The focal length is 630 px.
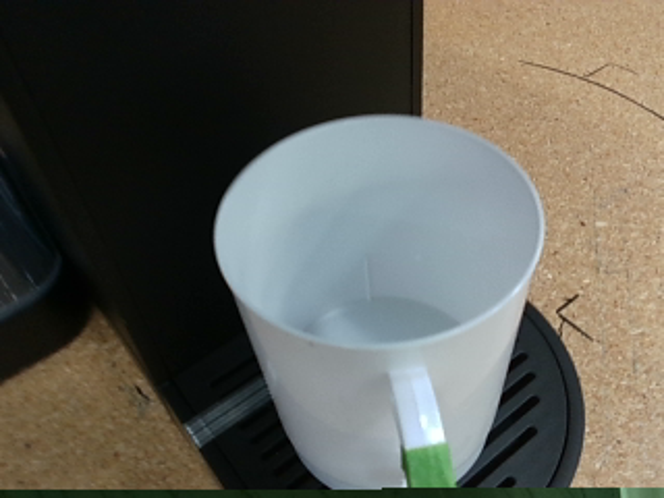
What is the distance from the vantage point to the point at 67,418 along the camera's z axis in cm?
23.9

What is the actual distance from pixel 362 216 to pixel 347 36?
51 millimetres

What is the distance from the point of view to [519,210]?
0.15 meters

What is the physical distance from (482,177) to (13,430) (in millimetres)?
195

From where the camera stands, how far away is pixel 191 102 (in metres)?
0.16

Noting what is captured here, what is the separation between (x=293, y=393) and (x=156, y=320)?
6.9 cm

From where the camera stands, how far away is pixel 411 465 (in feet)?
0.36

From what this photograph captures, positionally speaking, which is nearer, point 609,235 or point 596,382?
point 596,382

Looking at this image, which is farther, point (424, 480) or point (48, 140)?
point (48, 140)

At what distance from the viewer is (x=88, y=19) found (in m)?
0.13

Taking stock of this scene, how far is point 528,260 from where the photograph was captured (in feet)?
0.45

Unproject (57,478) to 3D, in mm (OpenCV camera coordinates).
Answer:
(-99, 80, 223)

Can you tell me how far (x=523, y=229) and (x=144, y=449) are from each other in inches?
6.19

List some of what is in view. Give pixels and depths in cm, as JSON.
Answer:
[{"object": "drip base grille", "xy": [544, 405], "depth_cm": 19.6}, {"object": "cup", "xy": [384, 250], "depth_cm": 19.8}]

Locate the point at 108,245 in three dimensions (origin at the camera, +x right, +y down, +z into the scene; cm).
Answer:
(-6.1, -0.1, 16.8)

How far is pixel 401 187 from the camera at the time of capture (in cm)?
17.9

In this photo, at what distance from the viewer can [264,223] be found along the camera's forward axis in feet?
0.55

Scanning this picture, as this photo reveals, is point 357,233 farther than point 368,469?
Yes
